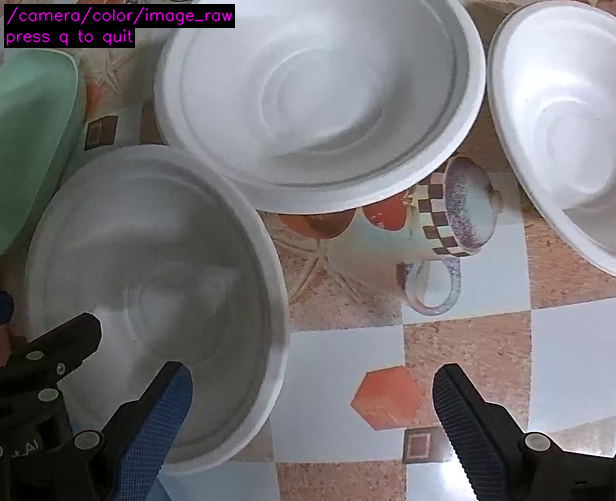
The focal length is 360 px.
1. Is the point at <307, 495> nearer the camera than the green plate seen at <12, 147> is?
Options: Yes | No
Yes
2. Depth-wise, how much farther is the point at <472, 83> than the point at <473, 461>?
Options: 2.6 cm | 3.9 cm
3.9 cm
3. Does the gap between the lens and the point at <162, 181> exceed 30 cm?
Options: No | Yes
No
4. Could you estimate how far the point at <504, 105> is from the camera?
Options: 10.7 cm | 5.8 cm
10.7 cm
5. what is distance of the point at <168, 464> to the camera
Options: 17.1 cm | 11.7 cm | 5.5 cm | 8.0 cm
11.7 cm
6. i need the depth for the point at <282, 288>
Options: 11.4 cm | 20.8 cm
11.4 cm
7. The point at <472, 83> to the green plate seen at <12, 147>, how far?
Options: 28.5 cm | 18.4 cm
28.5 cm
